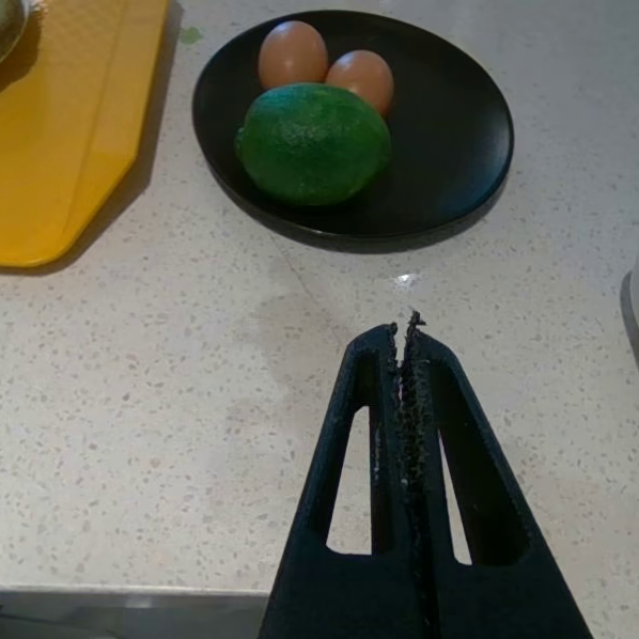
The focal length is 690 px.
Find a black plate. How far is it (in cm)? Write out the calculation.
Pixel: (435, 188)
Edges: (195, 126), (512, 126)
Apparent span = 512 − 195 = 317 px
True span ≈ 19.9 cm
Depth = focal length × true span ÷ apparent span = 690 × 19.9 ÷ 317 = 43.3 cm
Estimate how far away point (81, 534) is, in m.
0.313
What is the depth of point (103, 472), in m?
0.327
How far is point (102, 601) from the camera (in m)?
0.305
